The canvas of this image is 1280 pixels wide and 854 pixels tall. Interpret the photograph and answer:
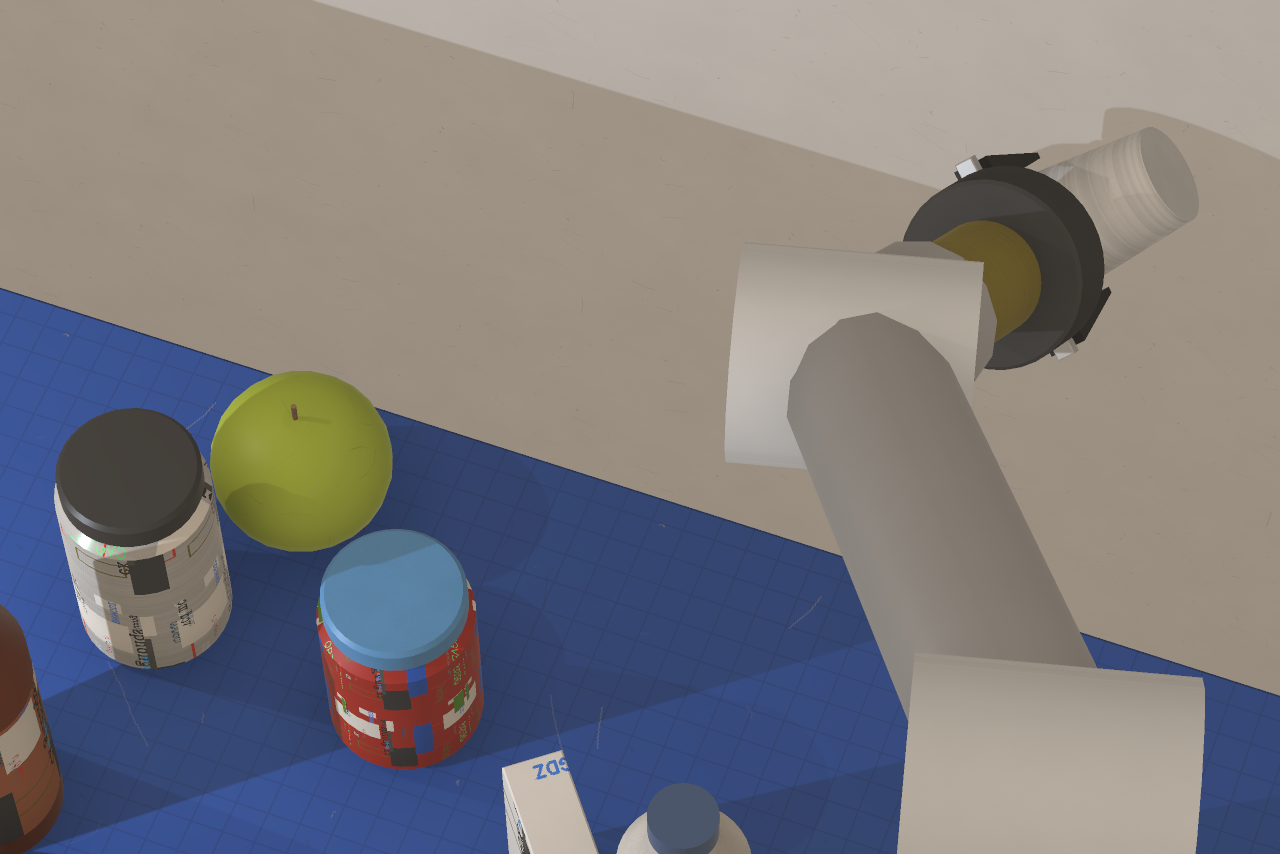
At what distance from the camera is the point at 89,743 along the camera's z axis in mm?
2090

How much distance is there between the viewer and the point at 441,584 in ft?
6.583

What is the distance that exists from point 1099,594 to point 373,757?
801 millimetres

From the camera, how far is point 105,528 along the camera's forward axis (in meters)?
2.003

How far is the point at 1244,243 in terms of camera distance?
2409 millimetres

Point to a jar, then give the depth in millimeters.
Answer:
(400, 649), 1990 millimeters

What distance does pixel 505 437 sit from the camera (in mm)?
2872

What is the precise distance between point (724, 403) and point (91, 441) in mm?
772

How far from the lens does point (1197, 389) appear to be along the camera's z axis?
2.541m

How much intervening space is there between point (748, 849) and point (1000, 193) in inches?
11.87

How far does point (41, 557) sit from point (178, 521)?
151 mm

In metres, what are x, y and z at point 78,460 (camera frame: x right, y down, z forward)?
(-0.244, 0.015, 2.019)

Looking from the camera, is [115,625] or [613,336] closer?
[115,625]

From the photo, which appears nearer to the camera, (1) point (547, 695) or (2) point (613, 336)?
(1) point (547, 695)

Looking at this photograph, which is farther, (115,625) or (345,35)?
(345,35)

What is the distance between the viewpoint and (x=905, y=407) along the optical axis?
1.757 meters

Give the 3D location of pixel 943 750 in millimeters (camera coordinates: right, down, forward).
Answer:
(99, 106, 1519)

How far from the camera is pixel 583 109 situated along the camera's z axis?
253.2 cm
